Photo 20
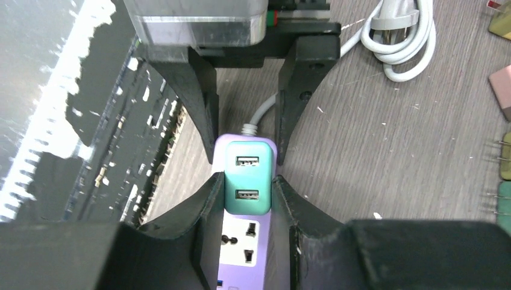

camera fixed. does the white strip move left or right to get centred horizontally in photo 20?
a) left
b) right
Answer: b)
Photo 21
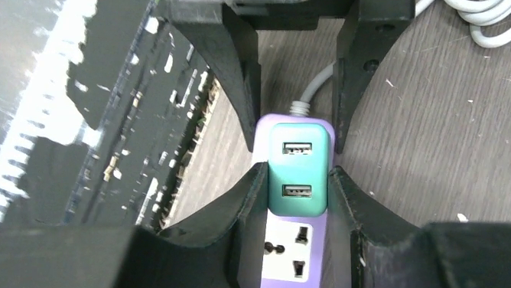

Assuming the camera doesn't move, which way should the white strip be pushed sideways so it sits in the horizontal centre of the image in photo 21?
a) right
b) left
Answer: a)
